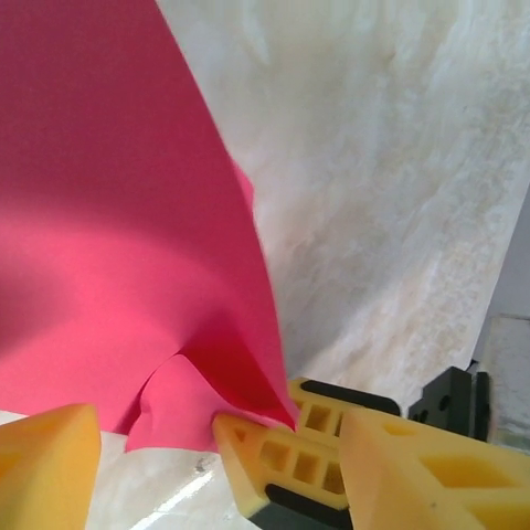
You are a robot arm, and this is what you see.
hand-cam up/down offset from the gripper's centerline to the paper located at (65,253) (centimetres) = up 2.8
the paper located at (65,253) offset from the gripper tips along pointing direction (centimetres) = 2.9
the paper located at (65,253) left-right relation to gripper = left
